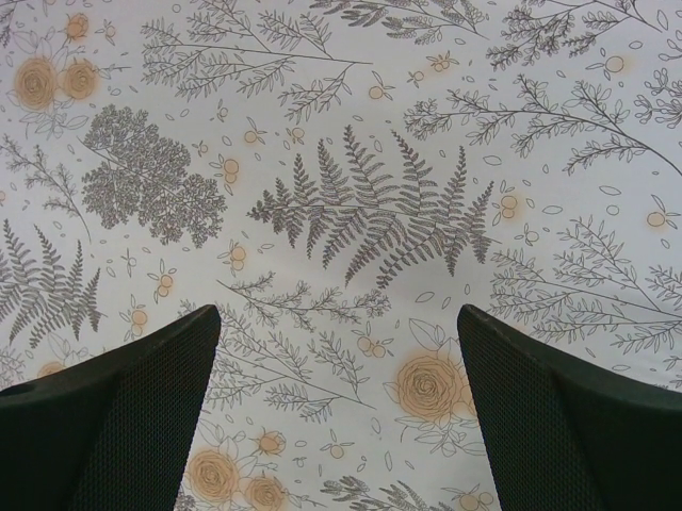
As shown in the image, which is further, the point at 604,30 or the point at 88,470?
the point at 604,30

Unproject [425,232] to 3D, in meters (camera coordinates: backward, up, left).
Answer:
(-0.260, 0.017, -0.052)

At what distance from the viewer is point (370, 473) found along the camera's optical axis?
27.6 centimetres

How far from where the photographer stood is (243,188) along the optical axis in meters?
0.285

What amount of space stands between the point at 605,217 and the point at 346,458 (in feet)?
0.720

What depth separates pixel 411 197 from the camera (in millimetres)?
261

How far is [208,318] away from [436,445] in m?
0.194

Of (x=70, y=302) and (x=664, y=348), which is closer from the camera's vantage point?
(x=664, y=348)

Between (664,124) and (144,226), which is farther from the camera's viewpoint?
(144,226)

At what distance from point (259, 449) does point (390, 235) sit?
0.176m

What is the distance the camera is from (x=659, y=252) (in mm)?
232

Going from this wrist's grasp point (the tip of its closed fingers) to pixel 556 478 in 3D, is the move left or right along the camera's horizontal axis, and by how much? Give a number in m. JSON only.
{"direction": "right", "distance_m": 0.043}

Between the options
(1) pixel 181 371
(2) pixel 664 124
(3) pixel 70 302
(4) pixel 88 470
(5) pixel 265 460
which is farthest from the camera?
(3) pixel 70 302

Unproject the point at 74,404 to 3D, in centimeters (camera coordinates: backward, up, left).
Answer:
(-6.9, -2.4, 4.5)

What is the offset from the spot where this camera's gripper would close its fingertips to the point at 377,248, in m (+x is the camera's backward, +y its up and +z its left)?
(-0.118, 0.026, -0.024)

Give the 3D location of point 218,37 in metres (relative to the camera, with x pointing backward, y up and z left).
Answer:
(-0.284, 0.152, 0.084)

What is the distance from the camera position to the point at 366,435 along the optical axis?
0.275 metres

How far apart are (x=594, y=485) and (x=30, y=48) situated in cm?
42.6

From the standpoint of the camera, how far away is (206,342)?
0.134 meters

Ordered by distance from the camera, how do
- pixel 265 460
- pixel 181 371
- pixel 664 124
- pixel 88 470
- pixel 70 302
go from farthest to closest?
pixel 70 302
pixel 265 460
pixel 664 124
pixel 181 371
pixel 88 470

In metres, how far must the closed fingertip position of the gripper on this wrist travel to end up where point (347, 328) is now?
0.128

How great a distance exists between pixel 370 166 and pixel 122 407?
212 mm

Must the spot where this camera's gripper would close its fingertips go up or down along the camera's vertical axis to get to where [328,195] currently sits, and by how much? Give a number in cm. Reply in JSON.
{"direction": "up", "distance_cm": 6.1}

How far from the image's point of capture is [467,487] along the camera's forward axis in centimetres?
26.2

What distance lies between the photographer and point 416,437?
0.879ft

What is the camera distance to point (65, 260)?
1.056 ft

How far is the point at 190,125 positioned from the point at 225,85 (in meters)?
0.037
